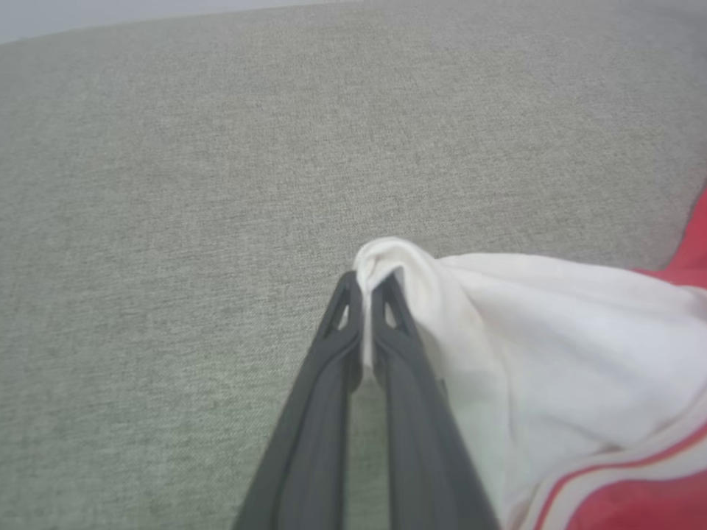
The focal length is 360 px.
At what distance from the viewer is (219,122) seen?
0.212 meters

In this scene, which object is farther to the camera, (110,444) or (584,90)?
(584,90)

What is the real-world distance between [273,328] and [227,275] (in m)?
0.032

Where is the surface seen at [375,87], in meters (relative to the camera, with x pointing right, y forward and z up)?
(0.015, 0.223, 0.112)

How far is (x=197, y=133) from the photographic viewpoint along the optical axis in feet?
0.682

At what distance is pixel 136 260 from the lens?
6.45 inches

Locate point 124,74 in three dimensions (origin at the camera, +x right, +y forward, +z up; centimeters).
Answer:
(-15.8, 25.3, 13.1)

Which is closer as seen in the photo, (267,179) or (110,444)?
(110,444)

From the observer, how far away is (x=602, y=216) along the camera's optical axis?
0.161 metres

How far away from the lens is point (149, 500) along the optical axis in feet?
0.397

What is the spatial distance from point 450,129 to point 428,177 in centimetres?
4.1

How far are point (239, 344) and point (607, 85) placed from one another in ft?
0.871

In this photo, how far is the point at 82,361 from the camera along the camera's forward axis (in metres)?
0.143

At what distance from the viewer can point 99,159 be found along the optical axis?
20.2cm

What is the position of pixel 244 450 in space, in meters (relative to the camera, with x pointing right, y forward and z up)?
(-0.036, 0.126, -0.062)

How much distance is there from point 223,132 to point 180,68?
8.9 cm

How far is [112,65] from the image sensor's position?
26.4 centimetres

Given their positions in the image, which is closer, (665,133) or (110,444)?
(110,444)

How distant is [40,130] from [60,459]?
196 millimetres

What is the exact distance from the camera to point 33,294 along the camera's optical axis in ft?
0.523

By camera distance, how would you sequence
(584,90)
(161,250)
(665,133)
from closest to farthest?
(161,250), (665,133), (584,90)

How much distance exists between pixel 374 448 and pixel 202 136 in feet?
0.598

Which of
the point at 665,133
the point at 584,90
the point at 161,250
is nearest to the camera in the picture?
the point at 161,250
